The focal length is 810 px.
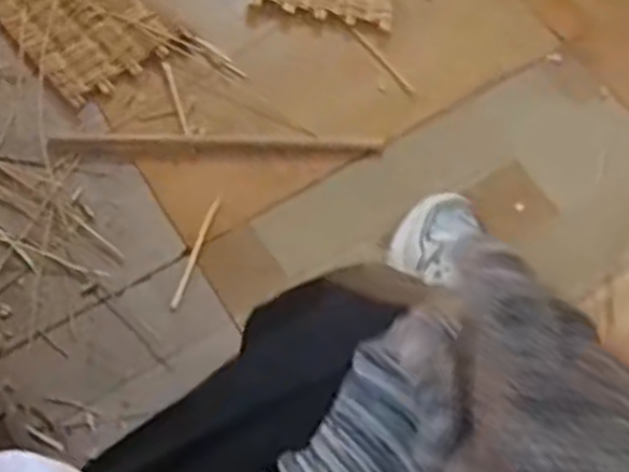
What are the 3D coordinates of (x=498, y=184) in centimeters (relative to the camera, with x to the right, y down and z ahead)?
(23.1, -7.0, 108.5)

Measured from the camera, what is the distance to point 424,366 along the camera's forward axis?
0.270m

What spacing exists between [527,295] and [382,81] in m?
0.883

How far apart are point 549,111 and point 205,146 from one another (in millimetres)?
466

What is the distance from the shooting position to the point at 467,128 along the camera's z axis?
1107mm

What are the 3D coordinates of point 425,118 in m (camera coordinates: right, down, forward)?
(0.144, -0.157, 1.094)

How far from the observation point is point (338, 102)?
1082mm

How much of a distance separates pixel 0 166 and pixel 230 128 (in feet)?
0.979

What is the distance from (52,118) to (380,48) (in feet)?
1.507

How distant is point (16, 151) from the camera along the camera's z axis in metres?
0.976

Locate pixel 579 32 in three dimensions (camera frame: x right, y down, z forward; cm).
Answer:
(36.2, -28.4, 115.9)

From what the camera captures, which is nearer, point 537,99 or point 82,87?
point 82,87

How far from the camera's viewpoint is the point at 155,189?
3.236 feet

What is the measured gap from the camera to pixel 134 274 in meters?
0.944

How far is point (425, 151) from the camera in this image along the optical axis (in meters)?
1.082

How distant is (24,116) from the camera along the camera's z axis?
3.275 feet

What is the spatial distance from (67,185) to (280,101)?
0.302 m

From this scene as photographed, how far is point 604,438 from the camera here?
23.2 cm

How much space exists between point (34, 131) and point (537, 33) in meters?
0.724
